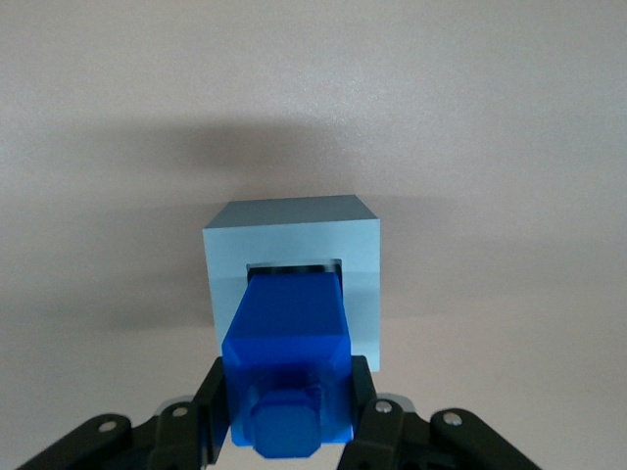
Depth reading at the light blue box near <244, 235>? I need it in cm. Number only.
19.3
